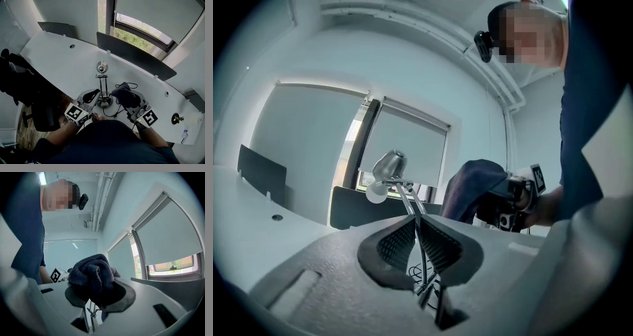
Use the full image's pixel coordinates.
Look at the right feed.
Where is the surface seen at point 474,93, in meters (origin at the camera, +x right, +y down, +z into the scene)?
(0.655, -0.941, 1.009)

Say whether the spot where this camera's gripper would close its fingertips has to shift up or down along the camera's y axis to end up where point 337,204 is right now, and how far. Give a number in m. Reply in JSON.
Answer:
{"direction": "down", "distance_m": 0.133}

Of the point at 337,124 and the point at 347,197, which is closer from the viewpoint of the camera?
the point at 347,197

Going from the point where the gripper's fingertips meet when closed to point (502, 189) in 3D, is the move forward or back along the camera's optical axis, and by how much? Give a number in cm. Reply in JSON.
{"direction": "forward", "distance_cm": 2.5}

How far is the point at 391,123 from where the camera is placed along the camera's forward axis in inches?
30.21

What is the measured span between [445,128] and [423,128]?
234 millimetres

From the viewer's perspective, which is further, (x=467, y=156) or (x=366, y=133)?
(x=467, y=156)

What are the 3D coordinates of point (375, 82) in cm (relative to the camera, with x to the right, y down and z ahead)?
(-36.0, -64.2, 56.9)

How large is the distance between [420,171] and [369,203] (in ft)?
1.644

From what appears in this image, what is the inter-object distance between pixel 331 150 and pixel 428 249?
80.1cm

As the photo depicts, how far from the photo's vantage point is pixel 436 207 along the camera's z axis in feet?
2.068

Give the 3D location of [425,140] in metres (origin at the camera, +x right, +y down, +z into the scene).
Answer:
(0.019, -0.248, 0.887)

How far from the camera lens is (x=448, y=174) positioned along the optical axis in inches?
33.50

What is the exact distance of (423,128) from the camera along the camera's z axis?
0.882m

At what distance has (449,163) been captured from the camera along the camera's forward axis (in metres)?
0.869

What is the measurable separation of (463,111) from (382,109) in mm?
758

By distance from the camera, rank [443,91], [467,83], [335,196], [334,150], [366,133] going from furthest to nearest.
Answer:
[467,83], [443,91], [366,133], [334,150], [335,196]

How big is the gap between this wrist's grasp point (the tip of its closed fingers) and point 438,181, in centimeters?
83.4

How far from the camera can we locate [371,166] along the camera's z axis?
0.706 m

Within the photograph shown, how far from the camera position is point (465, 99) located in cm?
91.2

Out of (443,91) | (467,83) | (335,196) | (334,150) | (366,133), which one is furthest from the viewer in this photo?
(467,83)

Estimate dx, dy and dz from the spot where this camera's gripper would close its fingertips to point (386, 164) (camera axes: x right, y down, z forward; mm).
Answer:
(-67, -58, 46)

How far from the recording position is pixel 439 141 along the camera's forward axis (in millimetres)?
947

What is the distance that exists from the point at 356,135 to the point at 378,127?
17.8 cm

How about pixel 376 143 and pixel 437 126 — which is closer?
pixel 376 143

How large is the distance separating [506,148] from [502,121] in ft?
1.515

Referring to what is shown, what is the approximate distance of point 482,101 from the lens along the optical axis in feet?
3.513
